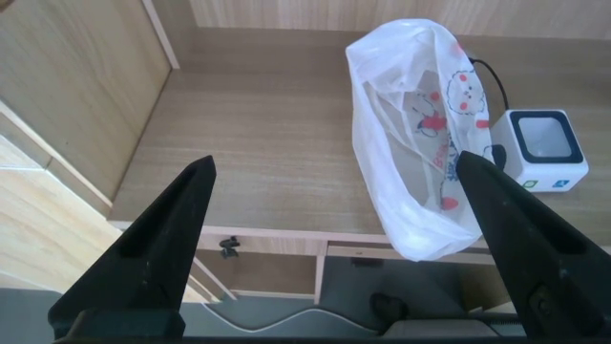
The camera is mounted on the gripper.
- Less than 1.1 meters between the lens and the spot at (44,227)?
A. Yes
B. No
- A.
- I'm checking: the bag at (419,124) further than 0.9 meters from the camera?
A. No
B. Yes
- A.
- Can you tell how far the spot at (132,101) is from the camera?
A. 0.795 meters
B. 0.499 meters
- B.
- Distance between the spot at (112,34) and the spot at (132,101) please
A. 0.184 meters
B. 0.052 meters
C. 0.346 meters
D. 0.097 meters
- D.
- What's the distance from my viewpoint to the spot at (112,34)?
A. 0.444 meters
B. 0.955 meters
- A.
- Along the viewing direction, how far away is the spot at (222,154)?
A. 0.504 meters
B. 1.018 meters
- A.
- Estimate, in the real 3D scene, the distance from the spot at (222,154) to the bag at (419,124).
A. 0.326 meters
B. 0.142 meters
C. 0.094 meters
D. 0.215 meters
- A.
